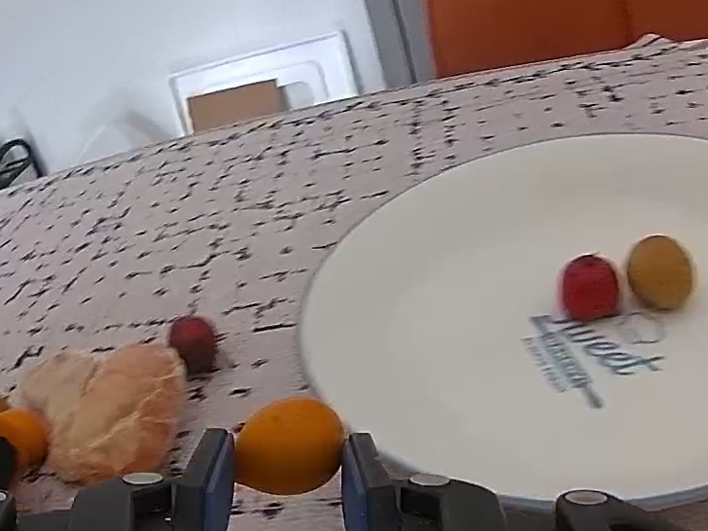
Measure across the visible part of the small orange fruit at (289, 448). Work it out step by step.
Actual size: about 1.8 cm
Edges: (289, 398), (289, 494)
Apparent size = 494 - 398 = 96 px
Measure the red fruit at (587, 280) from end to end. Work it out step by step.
Actual size: about 2.4 cm
Edges: (583, 254), (594, 320)
Apparent size = sqrt((594 - 583)^2 + (320 - 254)^2) = 67 px
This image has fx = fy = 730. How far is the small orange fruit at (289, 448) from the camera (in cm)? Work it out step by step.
Distance = focal length * actual size / apparent size = 730 * 1.8 / 96 = 13.7 cm
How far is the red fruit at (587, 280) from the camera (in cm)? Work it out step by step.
Distance = focal length * actual size / apparent size = 730 * 2.4 / 67 = 26.1 cm
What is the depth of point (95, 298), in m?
0.379
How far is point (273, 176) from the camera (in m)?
0.459
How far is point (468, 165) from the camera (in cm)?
31.1
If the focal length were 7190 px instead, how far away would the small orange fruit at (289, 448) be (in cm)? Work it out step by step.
Distance = focal length * actual size / apparent size = 7190 * 1.8 / 96 = 134.8 cm
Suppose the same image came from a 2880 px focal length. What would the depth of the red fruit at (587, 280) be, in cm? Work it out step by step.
Distance = focal length * actual size / apparent size = 2880 * 2.4 / 67 = 103.2 cm
